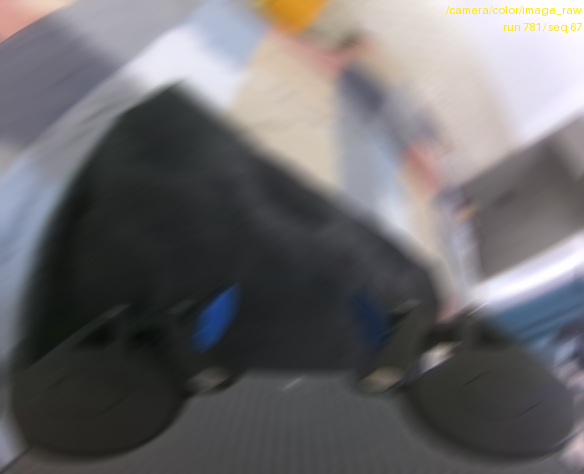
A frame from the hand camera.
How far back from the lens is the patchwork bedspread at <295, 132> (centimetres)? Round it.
52 cm.
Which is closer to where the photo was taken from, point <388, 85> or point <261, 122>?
Point <261, 122>.
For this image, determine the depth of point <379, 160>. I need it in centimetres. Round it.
77 cm.
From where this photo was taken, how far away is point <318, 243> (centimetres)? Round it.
29 cm.
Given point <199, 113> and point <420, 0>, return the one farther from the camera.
Point <420, 0>.
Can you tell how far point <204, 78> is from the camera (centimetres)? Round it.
40 cm.
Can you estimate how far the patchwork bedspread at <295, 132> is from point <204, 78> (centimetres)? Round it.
19 cm.
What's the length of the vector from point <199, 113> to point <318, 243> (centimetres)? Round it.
17 cm.
